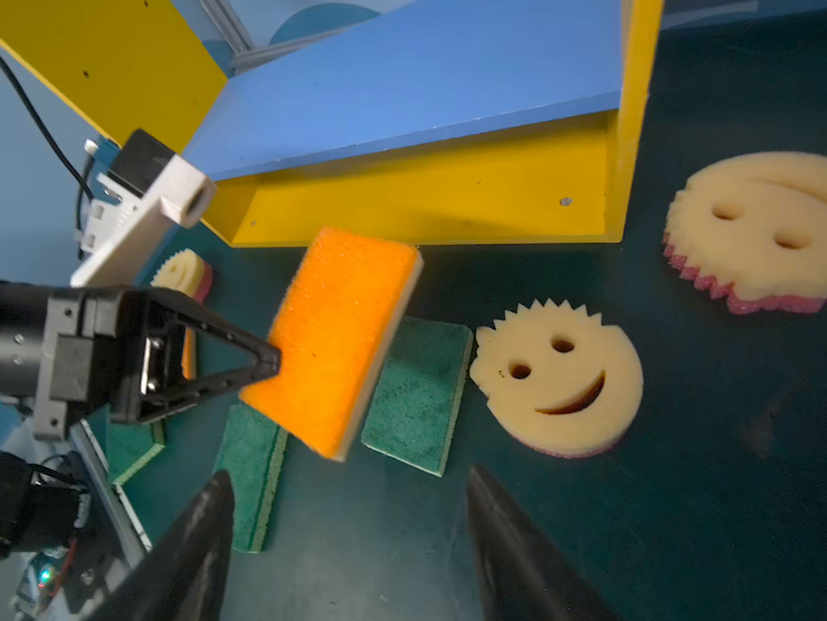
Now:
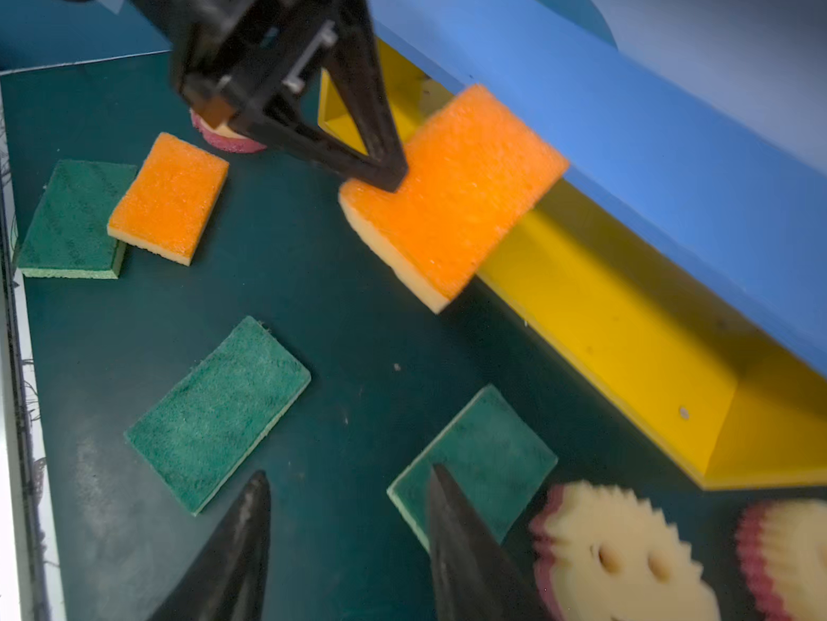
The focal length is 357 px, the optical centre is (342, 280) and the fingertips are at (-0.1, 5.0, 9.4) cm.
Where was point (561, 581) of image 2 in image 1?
[493, 412]
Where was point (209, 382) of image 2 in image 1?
[226, 464]
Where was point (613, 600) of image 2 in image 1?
[531, 395]
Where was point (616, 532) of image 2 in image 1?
[518, 345]
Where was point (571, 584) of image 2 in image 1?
[493, 409]
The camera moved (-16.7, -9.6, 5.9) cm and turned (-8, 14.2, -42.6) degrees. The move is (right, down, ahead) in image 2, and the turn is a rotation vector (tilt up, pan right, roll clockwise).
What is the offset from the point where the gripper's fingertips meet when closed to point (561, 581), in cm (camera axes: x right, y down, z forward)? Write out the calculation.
Match in image 1: (493, 412)
Lens distortion: small
With the camera's turn undone = (493, 412) rotated by (8, -14.2, 42.6) degrees = (301, 389)
Shift in x = 301 - 561 = -260 px
Pixels from centre = 301 - 342 = -41 px
Depth = (focal length × move right - pixels from centre × move ahead) / shift = (357 × (-16.7) - (-41) × 5.9) / (-260) = (-5961.9 - (-241.9)) / (-260) = -5720 / (-260) = 22.0 cm
Right of the camera ≈ 13.5 cm
Down from the camera ≈ 17.4 cm
Offset = (right, down, depth) - fingertips = (13.5, 17.4, 22.0) - (-0.1, 5.0, 9.4) = (13.6, 12.4, 12.6) cm
Is that point where the fingertips would close? no
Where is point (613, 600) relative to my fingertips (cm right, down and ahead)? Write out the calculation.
Match in image 1: (531, 395)
Lens distortion: small
With the camera's turn undone = (531, 395) rotated by (8, -14.2, 42.6) degrees = (336, 397)
Shift in x = 336 - 613 = -277 px
Pixels from centre = 336 - 342 = -6 px
Depth = (focal length × move right - pixels from centre × move ahead) / shift = (357 × (-16.7) - (-6) × 5.9) / (-277) = (-5961.9 - (-35.4)) / (-277) = -5926.5 / (-277) = 21.4 cm
Right of the camera ≈ 16.2 cm
Down from the camera ≈ 18.0 cm
Offset = (right, down, depth) - fingertips = (16.2, 18.0, 21.4) - (-0.1, 5.0, 9.4) = (16.3, 13.0, 12.0) cm
Is that point where the fingertips would close? no
